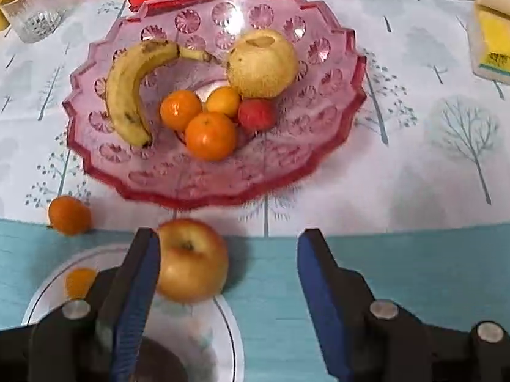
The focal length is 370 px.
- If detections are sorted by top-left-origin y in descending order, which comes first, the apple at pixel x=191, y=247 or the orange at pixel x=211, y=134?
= the apple
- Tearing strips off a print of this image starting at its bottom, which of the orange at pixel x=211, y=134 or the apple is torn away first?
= the apple
